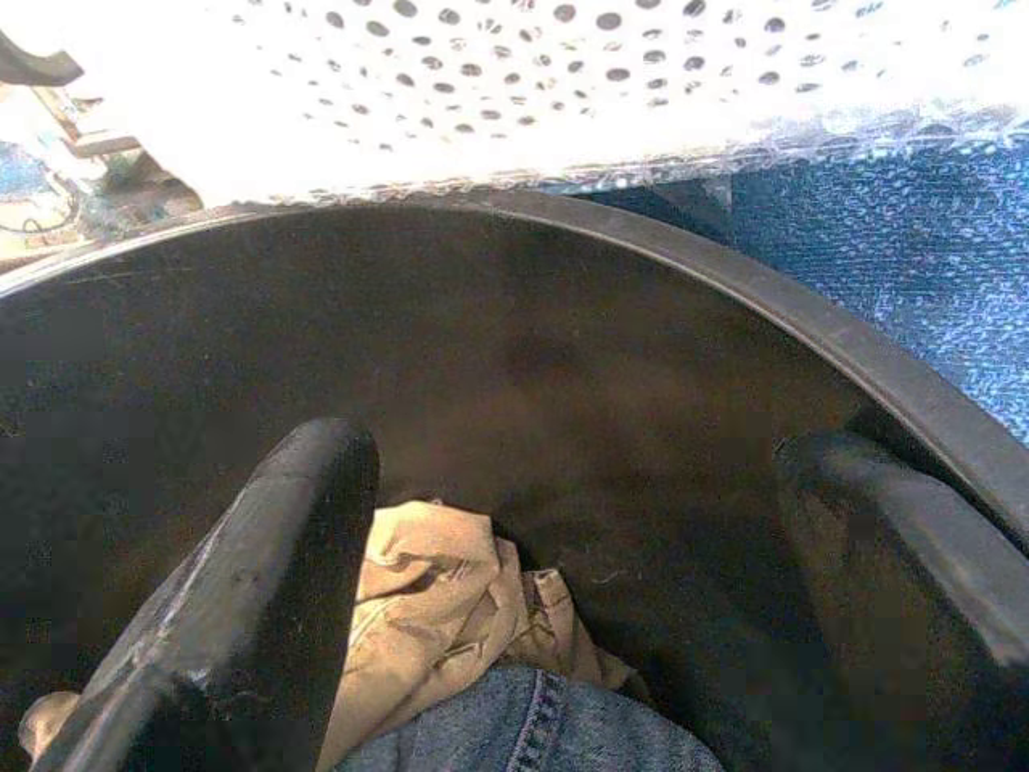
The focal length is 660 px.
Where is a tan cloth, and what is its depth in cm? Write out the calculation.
Pixel: (447, 607)
Edge pixels: (413, 502), (465, 687)
Apparent span = √((465 - 413)² + (687 - 502)²) = 192 px
Physical span ≈ 6.7 cm
Depth = focal length · physical span / apparent span = 660 · 6.7 / 192 = 23.0 cm
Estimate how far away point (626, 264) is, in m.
0.132
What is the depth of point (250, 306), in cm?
20.3
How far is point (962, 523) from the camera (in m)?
0.070
